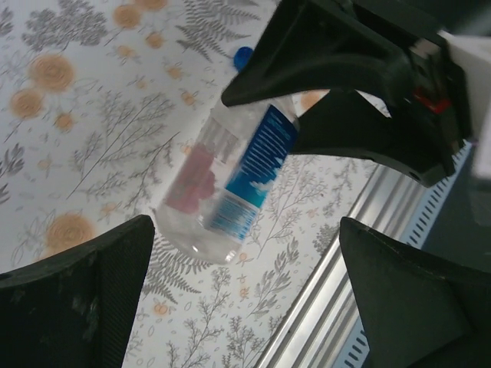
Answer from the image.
Considering the blue cap at (239, 57) and the labelled bottle, which is closer to the gripper's fingertip position?
Answer:
The labelled bottle
Destination is the blue label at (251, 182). Moving the blue cap at (239, 57) there: closer to the camera or farther from the camera?
Answer:
Closer
Is the gripper's alignment error with respect to the blue label at most 1 centimetre? Answer yes or no.
Answer:
No
